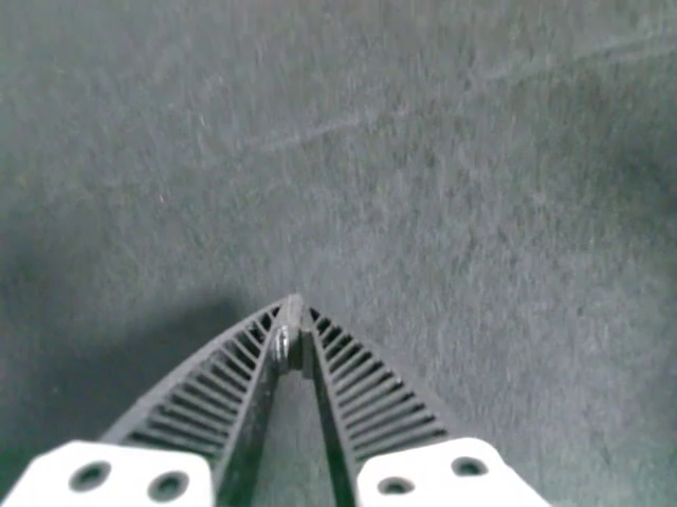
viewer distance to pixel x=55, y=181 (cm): 17.2
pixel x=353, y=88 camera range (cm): 17.6
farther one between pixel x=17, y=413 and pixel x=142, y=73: pixel x=142, y=73
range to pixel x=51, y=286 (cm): 16.2
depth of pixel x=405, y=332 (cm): 15.2
